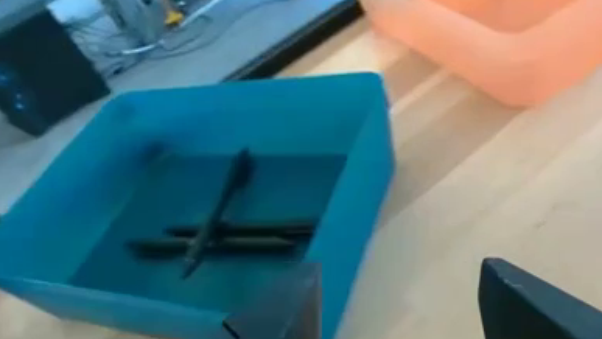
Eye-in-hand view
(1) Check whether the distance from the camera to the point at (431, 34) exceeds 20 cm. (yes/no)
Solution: yes
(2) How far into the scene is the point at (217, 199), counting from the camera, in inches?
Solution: 15.4
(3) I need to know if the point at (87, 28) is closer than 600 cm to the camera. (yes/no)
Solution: yes
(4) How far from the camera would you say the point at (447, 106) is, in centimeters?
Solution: 39.2
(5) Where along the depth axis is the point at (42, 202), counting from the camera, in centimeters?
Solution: 39.5
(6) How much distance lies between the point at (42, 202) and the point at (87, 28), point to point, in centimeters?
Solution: 341.7
